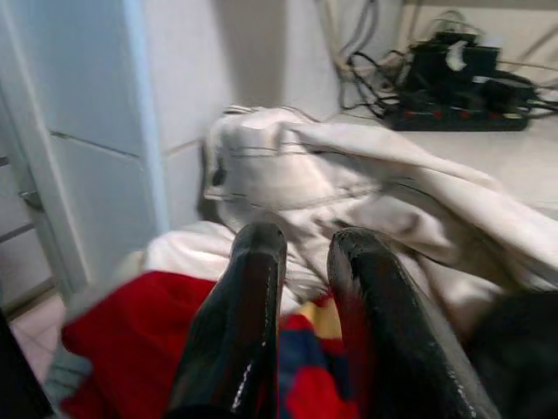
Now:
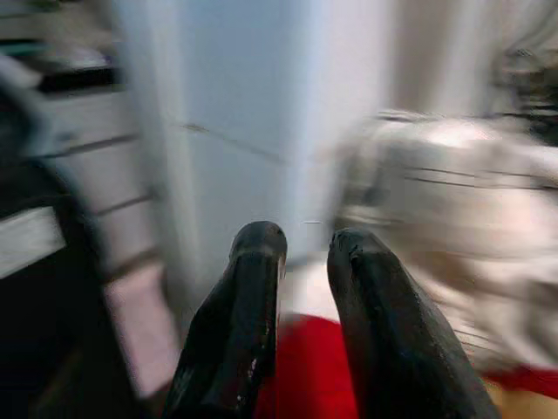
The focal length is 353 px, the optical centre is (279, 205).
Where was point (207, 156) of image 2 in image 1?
[75, 160]
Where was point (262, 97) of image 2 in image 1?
[108, 101]
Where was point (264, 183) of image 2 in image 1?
[126, 177]
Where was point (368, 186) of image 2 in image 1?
[214, 169]
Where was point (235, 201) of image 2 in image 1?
[107, 197]
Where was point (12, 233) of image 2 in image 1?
out of view
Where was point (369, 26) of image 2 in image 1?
[190, 38]
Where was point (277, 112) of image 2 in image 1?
[122, 113]
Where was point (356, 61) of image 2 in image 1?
[183, 67]
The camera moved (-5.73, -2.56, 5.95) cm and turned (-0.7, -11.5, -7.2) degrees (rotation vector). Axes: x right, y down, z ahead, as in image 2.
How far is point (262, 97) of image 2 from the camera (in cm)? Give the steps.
Same point in image 1: (108, 101)
Lens distortion: small
Corrected for the turn = (108, 101) rotated by (0.7, 11.5, 7.2) degrees = (201, 88)
Disparity in x = 201 - 262 = -61 px
Pixels from centre = 201 - 279 = -78 px
Depth = (focal length × move right - pixels from centre × move ahead) / disparity = (353 × (-5.73) - (-78) × 5.95) / (-61) = (-2022.69 - (-464.1)) / (-61) = -1558.59 / (-61) = 25.6 cm
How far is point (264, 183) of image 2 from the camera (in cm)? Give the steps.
Same point in image 1: (126, 177)
Lens distortion: small
Corrected for the turn = (126, 177) rotated by (0.7, 11.5, 7.2) degrees = (209, 161)
Disparity in x = 209 - 264 = -55 px
Pixels from centre = 209 - 279 = -70 px
Depth = (focal length × move right - pixels from centre × move ahead) / disparity = (353 × (-5.73) - (-70) × 5.95) / (-55) = (-2022.69 - (-416.5)) / (-55) = -1606.19 / (-55) = 29.2 cm
